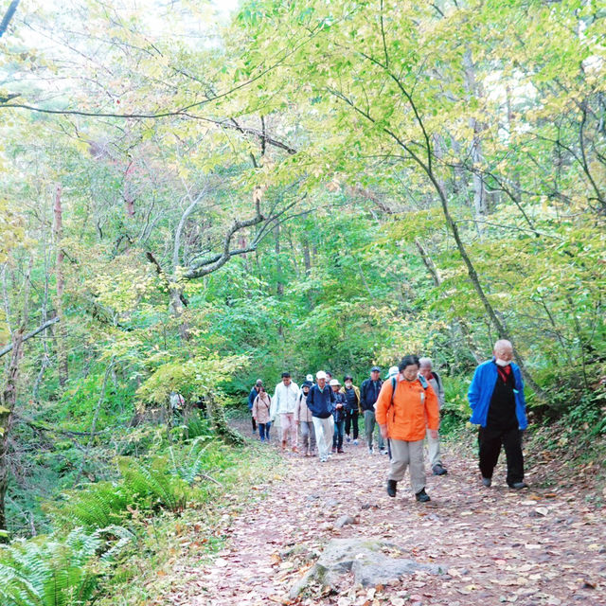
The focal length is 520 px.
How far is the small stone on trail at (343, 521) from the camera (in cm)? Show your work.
Edges: (334, 525), (355, 518)
Physical span ≈ 24.9 cm
Span in pixels = sqrt((355 - 334)^2 + (525 - 518)^2) = 22 px
Depth = focal length * physical span / span in pixels = 520 * 24.9 / 22 = 588.5 cm
